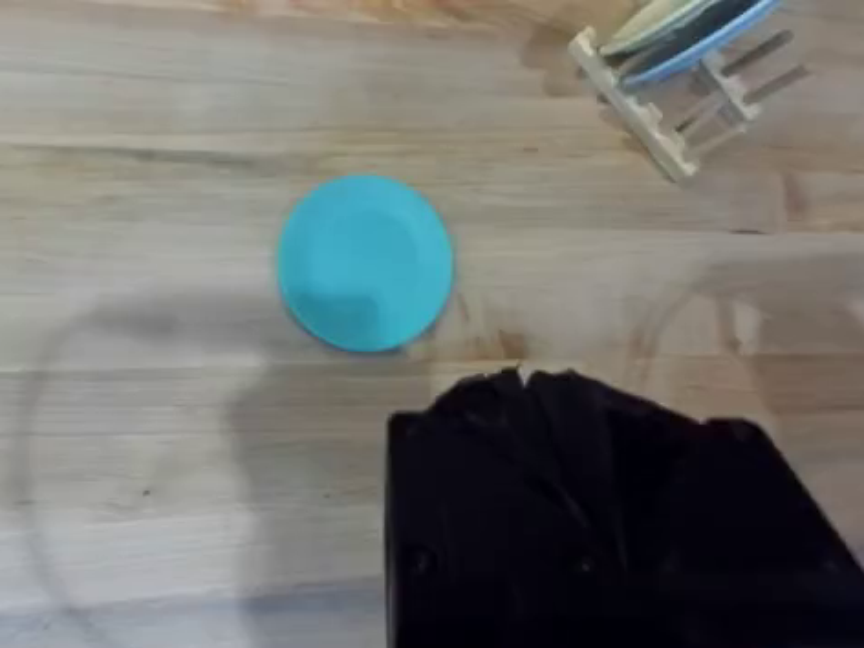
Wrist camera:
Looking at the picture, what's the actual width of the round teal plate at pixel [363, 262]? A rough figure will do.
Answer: Somewhere near 12 centimeters.
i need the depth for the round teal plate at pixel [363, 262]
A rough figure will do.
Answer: It's 43 centimeters away.
